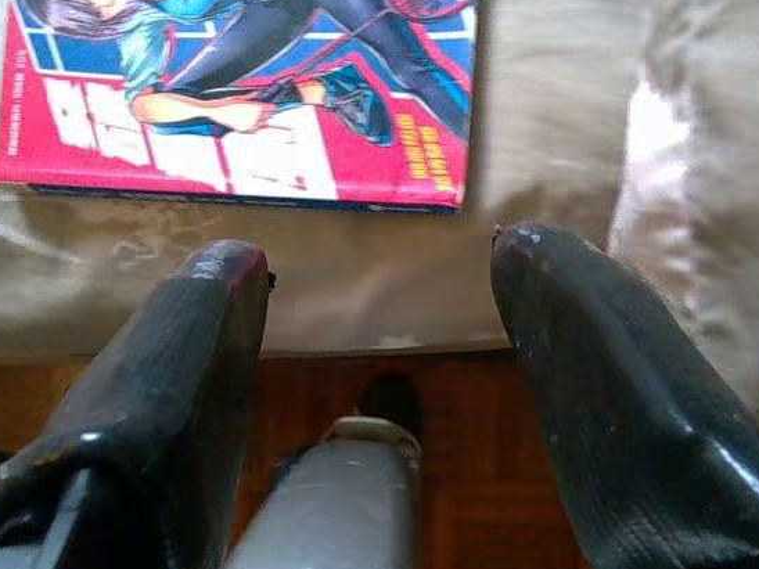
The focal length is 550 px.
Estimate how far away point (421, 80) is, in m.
0.240
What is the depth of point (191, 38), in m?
0.249
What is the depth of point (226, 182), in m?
0.246
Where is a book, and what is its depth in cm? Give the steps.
Pixel: (313, 87)
Endpoints: (3, 73), (470, 91)
Size in pixels = sqrt((470 - 3)^2 + (91 - 73)^2) = 467 px
Real size ≈ 21.3 cm
Distance from the camera = focal length * real size / size in pixels = 550 * 21.3 / 467 = 25.1 cm
